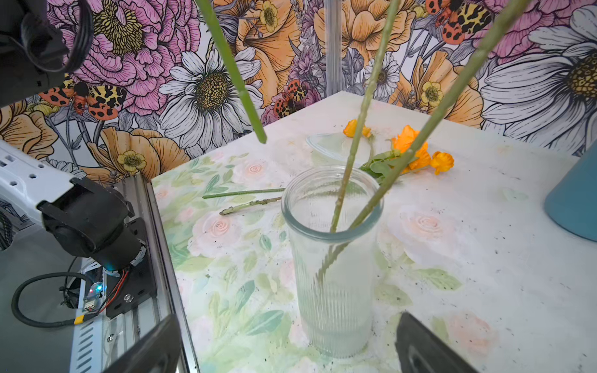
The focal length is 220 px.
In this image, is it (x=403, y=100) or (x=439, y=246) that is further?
(x=403, y=100)

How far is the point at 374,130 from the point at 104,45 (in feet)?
2.147

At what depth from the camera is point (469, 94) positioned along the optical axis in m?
0.555

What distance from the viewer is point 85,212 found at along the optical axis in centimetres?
27.6

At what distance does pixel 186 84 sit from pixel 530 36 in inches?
29.36

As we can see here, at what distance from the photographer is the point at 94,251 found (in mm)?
291

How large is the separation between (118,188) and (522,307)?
2.695 ft

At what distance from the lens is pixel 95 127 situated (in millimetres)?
514

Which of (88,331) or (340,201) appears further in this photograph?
(88,331)

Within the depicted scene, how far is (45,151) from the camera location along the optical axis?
478 millimetres

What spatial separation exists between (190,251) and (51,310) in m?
0.230

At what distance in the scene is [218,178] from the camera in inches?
21.19

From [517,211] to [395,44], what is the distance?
1.660ft

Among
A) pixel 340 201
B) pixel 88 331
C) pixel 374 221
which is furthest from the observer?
pixel 88 331

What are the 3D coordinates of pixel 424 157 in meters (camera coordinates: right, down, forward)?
(0.247, -0.051, 0.446)

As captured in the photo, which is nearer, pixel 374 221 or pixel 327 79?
pixel 374 221

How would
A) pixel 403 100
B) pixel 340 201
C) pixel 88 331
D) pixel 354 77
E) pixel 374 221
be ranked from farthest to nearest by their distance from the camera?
pixel 354 77 > pixel 403 100 > pixel 88 331 > pixel 340 201 > pixel 374 221

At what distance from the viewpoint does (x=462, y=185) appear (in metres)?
0.417

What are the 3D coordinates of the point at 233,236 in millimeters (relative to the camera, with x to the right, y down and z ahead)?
(-121, 89, 394)

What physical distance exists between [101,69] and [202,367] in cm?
60.3

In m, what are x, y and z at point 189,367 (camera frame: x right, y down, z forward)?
(-0.137, 0.211, 0.252)

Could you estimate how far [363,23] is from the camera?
0.703 metres

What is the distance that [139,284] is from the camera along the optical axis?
336 millimetres
